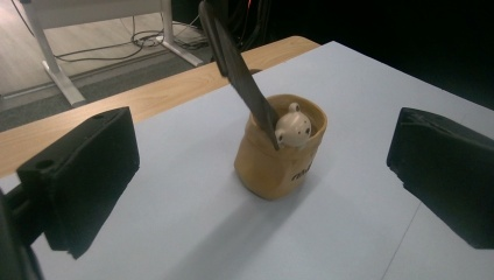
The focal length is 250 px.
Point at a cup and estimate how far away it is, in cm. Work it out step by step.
Position in the image: (272, 170)
Edges: (245, 132), (313, 160)
Span in pixels = √((313 − 245)² + (160 − 132)²) = 74 px
True span ≈ 7.0 cm
Distance = focal length × true span / span in pixels = 250 × 7.0 / 74 = 23.6 cm
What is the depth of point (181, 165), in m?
0.276
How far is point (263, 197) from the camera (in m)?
0.253
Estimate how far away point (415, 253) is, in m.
0.235
